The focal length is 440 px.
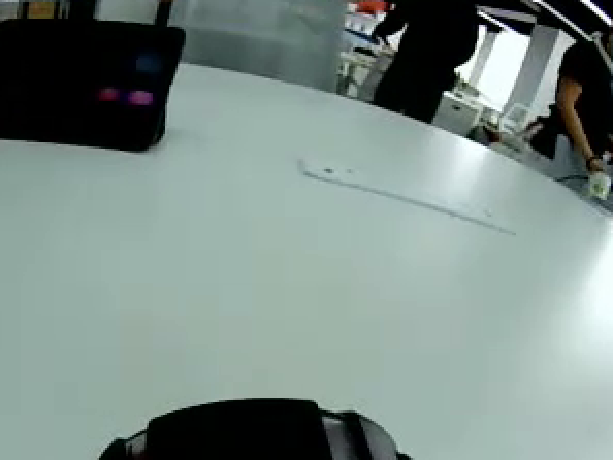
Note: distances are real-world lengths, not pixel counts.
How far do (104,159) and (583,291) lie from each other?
1.868 ft

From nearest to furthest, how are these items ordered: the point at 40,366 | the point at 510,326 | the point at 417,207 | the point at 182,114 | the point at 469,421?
1. the point at 40,366
2. the point at 469,421
3. the point at 510,326
4. the point at 417,207
5. the point at 182,114

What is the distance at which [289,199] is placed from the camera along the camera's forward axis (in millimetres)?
407

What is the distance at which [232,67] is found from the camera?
41.78 inches

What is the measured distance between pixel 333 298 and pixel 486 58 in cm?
706.1

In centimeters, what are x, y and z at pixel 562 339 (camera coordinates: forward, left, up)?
(34.3, -23.7, -8.7)

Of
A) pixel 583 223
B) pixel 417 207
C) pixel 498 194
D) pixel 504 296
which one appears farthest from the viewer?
pixel 583 223

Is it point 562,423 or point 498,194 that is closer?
point 562,423

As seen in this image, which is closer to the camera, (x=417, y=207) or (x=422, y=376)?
(x=422, y=376)

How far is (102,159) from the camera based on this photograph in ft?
1.255

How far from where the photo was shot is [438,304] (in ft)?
1.050

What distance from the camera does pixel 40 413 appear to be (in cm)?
14.9

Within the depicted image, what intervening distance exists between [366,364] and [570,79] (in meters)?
1.558

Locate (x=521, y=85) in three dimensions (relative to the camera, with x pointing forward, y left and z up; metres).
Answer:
(5.626, -3.106, 2.247)

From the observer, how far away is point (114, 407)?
6.52 inches

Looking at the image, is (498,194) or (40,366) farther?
(498,194)

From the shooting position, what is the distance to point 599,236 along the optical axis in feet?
2.773

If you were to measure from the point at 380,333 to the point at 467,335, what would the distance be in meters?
0.076

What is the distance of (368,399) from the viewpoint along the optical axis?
0.214 meters

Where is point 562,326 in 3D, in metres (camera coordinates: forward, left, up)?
(0.365, -0.250, -0.080)

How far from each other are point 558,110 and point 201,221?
1.511 m

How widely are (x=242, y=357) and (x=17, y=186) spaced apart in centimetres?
25.0

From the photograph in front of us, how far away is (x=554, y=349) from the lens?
320 mm
